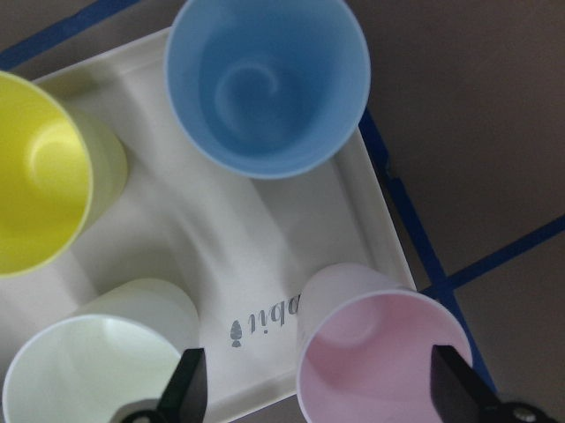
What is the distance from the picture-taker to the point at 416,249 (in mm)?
257

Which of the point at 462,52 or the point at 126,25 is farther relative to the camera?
the point at 462,52

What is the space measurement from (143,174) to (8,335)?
0.124m

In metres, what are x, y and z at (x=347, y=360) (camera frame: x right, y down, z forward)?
(0.038, 0.090, 0.248)

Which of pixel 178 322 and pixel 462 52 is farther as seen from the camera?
pixel 462 52

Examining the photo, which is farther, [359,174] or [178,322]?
[359,174]

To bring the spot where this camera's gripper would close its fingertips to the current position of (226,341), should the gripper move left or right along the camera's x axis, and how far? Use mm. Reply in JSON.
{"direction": "left", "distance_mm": 48}

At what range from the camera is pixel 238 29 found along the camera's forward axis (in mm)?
185

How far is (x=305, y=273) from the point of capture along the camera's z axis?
0.250 meters

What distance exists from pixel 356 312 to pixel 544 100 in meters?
0.175

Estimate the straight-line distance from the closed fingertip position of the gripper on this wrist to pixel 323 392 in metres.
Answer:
0.054

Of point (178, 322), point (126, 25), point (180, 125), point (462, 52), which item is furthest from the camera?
point (462, 52)

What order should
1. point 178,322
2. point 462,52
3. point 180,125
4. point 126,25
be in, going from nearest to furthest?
point 180,125 → point 178,322 → point 126,25 → point 462,52

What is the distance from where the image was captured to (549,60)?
0.814 feet

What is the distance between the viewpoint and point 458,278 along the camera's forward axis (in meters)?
0.263

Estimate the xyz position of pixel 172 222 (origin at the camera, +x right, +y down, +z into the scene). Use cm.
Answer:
(-6.5, 0.5, 23.7)

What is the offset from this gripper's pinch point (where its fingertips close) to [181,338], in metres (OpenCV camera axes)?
(-0.058, -0.003, 0.018)

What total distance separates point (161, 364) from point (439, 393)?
0.545ft

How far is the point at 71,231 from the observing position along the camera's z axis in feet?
0.647

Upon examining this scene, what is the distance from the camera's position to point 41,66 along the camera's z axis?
22.0 cm

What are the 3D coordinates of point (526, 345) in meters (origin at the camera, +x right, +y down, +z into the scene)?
(0.163, 0.090, 0.275)

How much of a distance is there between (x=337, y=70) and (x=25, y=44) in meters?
0.169

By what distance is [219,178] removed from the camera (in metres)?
0.235

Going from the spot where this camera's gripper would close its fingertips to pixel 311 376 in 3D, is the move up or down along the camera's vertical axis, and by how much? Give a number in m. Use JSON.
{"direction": "down", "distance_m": 0.023}

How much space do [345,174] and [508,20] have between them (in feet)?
0.438

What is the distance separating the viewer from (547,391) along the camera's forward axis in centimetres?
28.2

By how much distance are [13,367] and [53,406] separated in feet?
0.118
